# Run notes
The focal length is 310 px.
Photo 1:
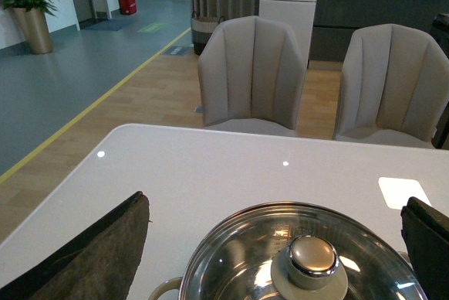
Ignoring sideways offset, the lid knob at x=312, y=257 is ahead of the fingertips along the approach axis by 100mm.
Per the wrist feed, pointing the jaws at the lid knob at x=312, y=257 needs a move down.
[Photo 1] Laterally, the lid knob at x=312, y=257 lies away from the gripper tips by 49mm to the right.
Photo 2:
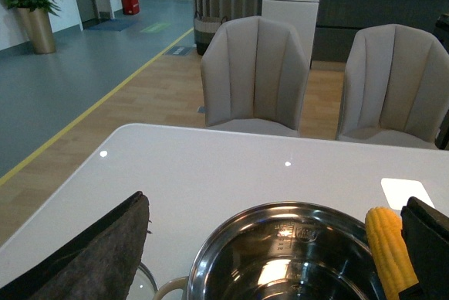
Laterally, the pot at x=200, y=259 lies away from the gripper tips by 57mm to the left.
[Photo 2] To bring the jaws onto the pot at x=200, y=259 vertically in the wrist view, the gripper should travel 211mm down.
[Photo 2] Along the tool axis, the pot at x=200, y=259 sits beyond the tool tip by 147mm.
